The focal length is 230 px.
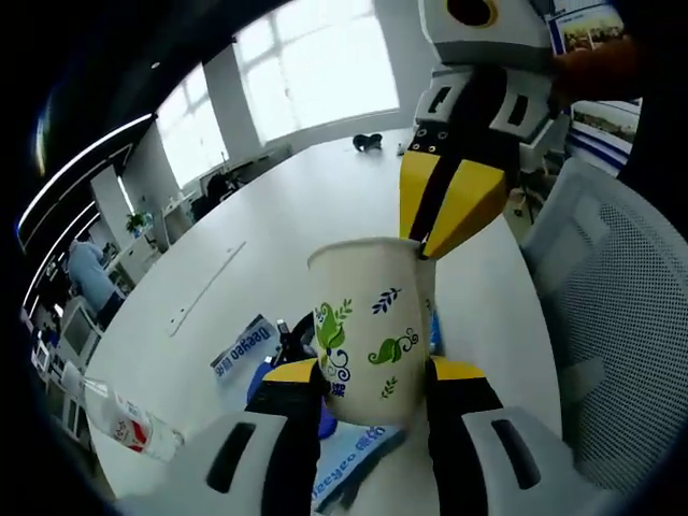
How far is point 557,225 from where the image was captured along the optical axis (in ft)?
0.700

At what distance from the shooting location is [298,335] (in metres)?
0.240

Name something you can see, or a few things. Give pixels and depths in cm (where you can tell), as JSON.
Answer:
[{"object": "white paper cup", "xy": [371, 323], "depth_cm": 8.9}, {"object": "plastic water bottle", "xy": [129, 425]}, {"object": "grey mesh chair", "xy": [613, 290]}, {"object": "white table", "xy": [290, 215], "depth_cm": 55.5}]

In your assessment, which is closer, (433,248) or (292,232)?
(433,248)

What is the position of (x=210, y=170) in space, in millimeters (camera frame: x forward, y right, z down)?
(2725, -2458, -1486)

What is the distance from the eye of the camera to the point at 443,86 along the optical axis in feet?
0.328

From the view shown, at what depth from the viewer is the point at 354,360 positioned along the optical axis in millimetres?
88

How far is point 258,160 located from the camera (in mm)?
2132

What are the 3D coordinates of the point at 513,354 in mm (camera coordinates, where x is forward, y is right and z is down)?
(178, 145, 88)

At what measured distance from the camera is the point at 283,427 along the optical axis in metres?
0.055

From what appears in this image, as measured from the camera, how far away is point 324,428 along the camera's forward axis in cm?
15.7

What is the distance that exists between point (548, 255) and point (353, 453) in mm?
315

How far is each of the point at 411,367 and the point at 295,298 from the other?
25.4cm

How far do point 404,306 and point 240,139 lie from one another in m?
3.229

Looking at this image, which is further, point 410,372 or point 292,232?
point 292,232

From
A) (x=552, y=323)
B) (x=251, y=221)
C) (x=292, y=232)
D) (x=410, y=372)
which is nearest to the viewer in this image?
(x=410, y=372)

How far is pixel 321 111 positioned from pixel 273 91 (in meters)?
0.690

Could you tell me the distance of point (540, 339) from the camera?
0.178 m
